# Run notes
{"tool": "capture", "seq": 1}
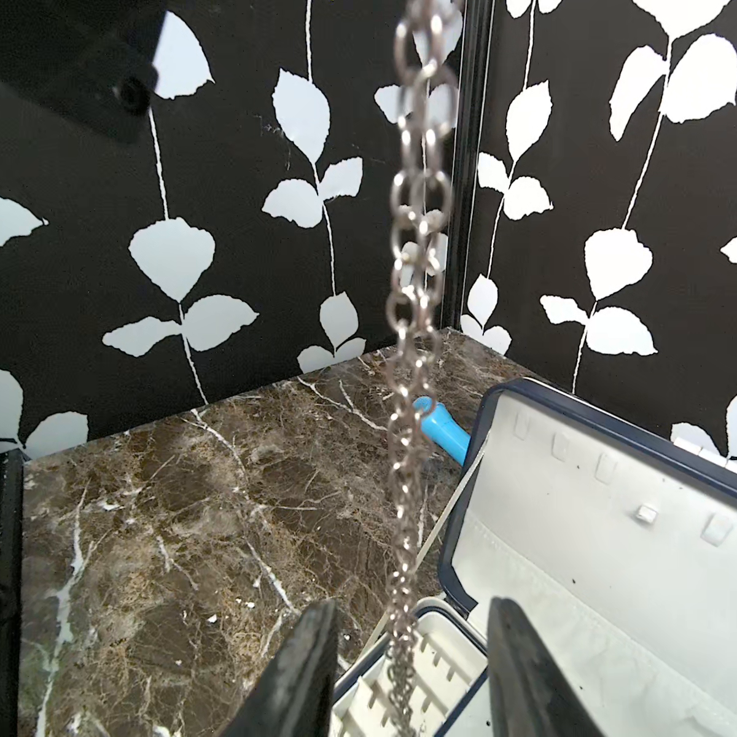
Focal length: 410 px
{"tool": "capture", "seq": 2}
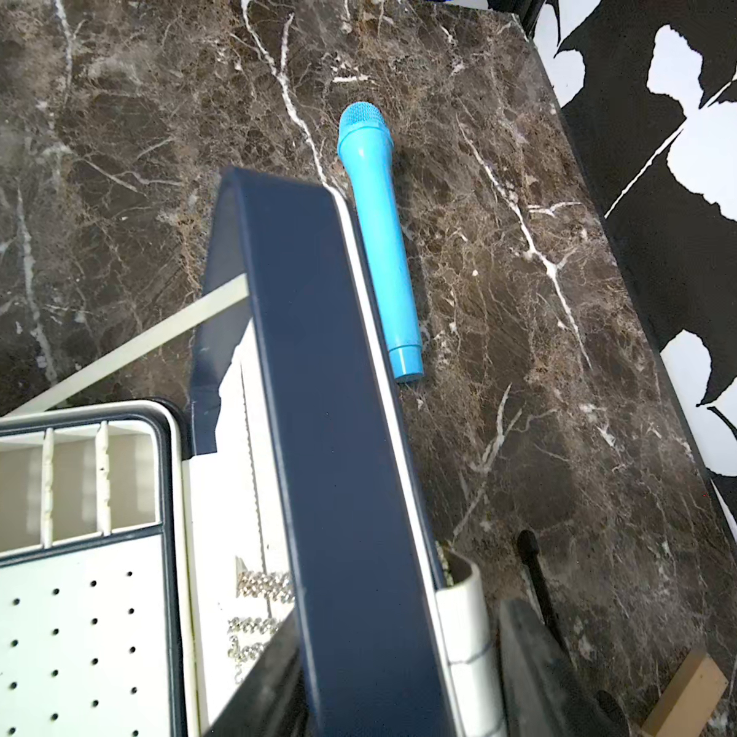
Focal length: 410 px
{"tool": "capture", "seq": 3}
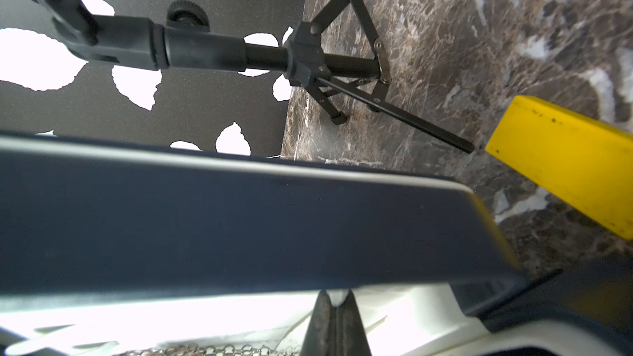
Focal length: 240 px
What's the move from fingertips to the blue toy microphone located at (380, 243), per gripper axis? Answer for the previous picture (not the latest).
It needs 0.9 in left, 1.2 in up and 11.2 in forward.

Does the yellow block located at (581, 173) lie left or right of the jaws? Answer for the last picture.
It's right for the yellow block located at (581, 173).

